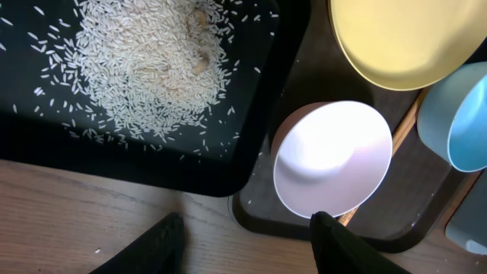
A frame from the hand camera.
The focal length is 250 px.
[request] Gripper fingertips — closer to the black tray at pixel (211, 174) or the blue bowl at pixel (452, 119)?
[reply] the black tray
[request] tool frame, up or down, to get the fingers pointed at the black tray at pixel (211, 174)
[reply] down
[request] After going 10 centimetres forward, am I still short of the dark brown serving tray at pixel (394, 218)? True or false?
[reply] true
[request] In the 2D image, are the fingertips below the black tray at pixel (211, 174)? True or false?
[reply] true
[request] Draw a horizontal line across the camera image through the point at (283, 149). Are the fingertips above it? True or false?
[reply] false
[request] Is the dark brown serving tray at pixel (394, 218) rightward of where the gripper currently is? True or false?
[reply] true
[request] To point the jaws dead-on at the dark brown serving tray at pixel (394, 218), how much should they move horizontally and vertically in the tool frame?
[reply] 20.6 centimetres to the right, then 17.6 centimetres down
